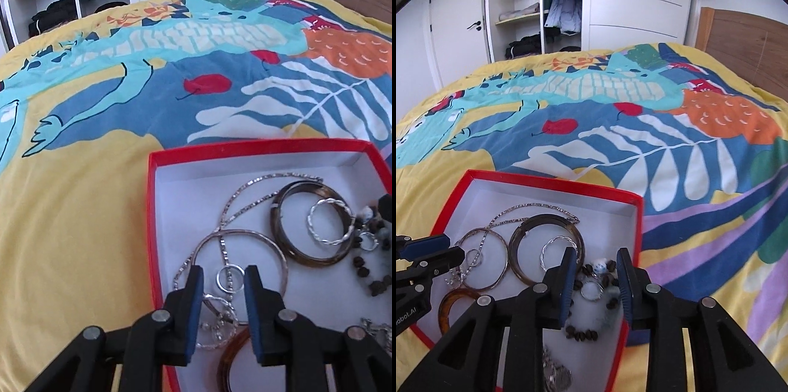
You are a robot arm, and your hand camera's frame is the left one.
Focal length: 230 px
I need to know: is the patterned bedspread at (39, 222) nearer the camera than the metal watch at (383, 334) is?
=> Nope
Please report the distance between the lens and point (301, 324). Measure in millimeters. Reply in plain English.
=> In this image, the depth of point (301, 324) is roughly 63 millimetres.
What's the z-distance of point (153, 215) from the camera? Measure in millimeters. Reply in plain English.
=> Seen from the camera, point (153, 215) lies at a depth of 147 millimetres.
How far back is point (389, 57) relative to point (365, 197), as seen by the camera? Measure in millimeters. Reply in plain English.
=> From the camera, point (389, 57) is more distant than point (365, 197) by 83 millimetres.
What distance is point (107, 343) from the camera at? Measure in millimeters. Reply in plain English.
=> Along the camera's viewing axis, point (107, 343) is 64 millimetres out.
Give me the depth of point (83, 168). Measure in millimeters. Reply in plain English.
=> The camera is separated from point (83, 168) by 203 millimetres.
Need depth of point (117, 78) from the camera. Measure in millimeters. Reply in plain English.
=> Point (117, 78) appears at a camera distance of 294 millimetres.
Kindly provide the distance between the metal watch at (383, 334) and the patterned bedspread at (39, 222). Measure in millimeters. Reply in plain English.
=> In the real scene, the metal watch at (383, 334) and the patterned bedspread at (39, 222) are separated by 313 millimetres, point to point.
